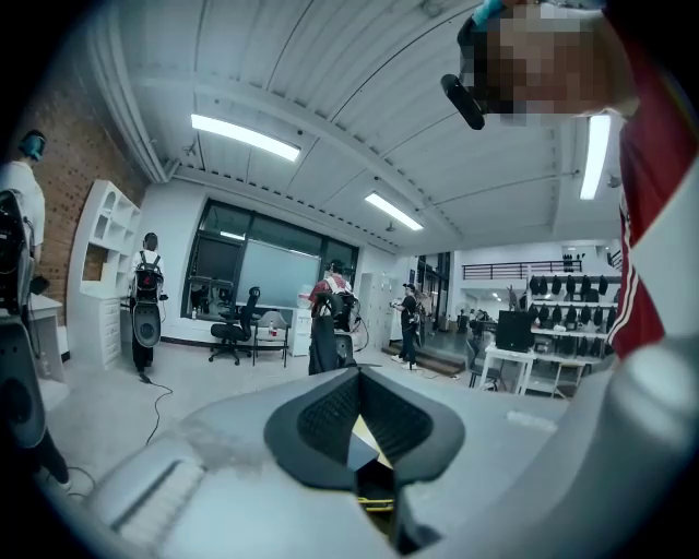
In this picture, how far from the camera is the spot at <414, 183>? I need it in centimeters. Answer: 203.6 centimeters
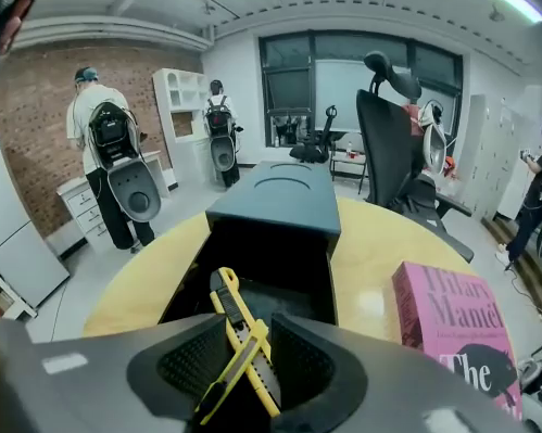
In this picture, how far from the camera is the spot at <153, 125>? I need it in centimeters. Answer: 196.5 centimeters
